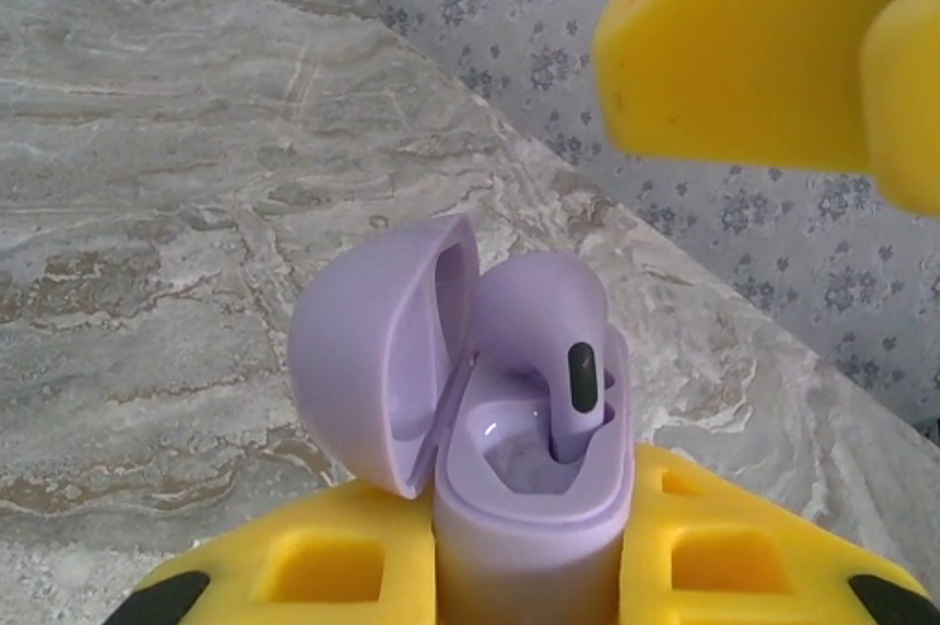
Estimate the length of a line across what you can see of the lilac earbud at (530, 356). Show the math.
True span ≈ 1.4 cm
Opposite edges: (489, 356), (602, 356)
Span in the image = 602 − 489 = 113 px
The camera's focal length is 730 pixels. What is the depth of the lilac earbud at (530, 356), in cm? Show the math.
Depth = focal length × true span / span in the image = 730 × 1.4 / 113 = 9.0 cm
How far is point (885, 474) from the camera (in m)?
0.52
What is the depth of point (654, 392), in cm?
46.5
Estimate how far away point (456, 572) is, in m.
0.07
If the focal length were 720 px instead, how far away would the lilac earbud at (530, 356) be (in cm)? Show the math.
Depth = focal length × true span / span in the image = 720 × 1.4 / 113 = 8.9 cm
